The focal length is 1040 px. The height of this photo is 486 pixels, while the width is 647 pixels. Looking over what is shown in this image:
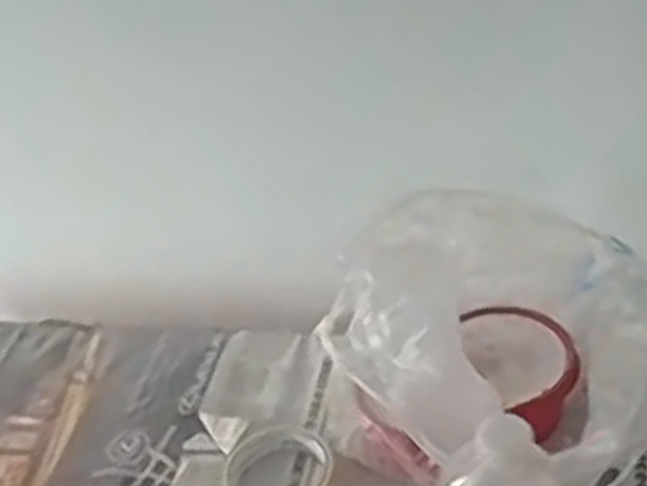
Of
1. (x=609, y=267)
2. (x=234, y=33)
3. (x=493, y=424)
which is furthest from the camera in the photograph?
(x=234, y=33)

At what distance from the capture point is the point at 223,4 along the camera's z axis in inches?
42.61

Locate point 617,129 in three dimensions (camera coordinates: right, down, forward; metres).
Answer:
(0.332, -0.129, 1.143)

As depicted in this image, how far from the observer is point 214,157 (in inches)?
47.15

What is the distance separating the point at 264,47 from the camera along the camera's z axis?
1.122 metres

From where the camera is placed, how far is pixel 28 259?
1.248m

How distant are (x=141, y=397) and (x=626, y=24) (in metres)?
0.598

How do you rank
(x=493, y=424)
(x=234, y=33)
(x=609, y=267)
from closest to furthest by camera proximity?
(x=493, y=424) < (x=609, y=267) < (x=234, y=33)

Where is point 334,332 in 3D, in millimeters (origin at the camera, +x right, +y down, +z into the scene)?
(10, 70, 822)

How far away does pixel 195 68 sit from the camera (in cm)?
112.8

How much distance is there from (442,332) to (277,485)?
0.690 feet

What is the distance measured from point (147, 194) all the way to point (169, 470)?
400 mm

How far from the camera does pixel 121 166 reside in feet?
3.908

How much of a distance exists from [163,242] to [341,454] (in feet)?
1.461

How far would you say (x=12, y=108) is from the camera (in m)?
1.165

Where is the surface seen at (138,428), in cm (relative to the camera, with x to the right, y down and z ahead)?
(-16.0, 16.3, 94.6)

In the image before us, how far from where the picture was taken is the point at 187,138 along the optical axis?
3.912ft

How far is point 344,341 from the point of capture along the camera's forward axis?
81.2cm

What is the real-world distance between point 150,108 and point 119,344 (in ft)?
0.869

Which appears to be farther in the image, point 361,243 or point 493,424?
point 361,243

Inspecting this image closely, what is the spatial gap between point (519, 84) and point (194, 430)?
0.550 meters

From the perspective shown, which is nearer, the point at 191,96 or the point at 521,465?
the point at 521,465
